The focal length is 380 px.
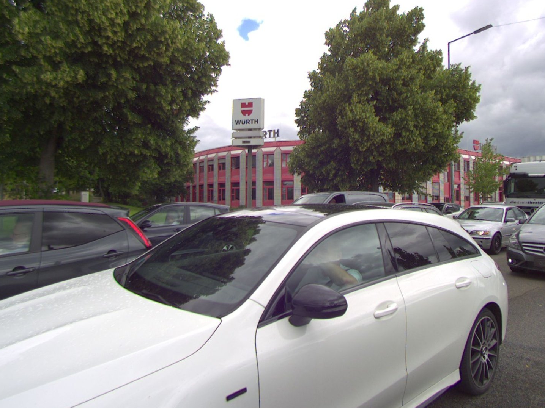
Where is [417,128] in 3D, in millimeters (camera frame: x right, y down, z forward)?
(6629, -3338, 17016)

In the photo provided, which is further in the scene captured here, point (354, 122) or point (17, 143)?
point (354, 122)

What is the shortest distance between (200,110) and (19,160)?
6.04 m

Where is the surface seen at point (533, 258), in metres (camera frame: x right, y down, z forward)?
(5.09, 1.01, 7.30)

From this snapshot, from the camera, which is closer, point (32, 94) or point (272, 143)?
point (32, 94)

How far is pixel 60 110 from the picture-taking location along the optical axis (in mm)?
9510

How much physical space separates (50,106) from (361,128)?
1123 cm

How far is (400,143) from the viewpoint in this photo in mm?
16143

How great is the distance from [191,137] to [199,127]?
73cm

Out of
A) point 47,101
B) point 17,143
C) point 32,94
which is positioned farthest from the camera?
point 17,143

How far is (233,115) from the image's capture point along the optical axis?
87.2 feet

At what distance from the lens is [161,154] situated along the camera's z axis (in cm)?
1187

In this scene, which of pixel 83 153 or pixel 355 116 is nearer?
pixel 83 153

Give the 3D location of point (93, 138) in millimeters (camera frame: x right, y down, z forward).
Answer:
(-5036, -1778, 10648)

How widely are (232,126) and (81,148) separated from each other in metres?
15.6

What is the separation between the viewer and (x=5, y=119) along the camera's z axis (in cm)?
1030

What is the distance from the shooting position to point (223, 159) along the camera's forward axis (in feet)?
142

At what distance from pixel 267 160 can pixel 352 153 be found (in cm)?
2378

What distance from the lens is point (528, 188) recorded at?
17056 millimetres

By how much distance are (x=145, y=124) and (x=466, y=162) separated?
2026 inches

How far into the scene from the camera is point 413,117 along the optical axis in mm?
16126

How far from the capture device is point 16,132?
36.7 feet

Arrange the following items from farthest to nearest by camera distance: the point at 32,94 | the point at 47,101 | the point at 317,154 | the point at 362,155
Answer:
the point at 317,154, the point at 362,155, the point at 32,94, the point at 47,101
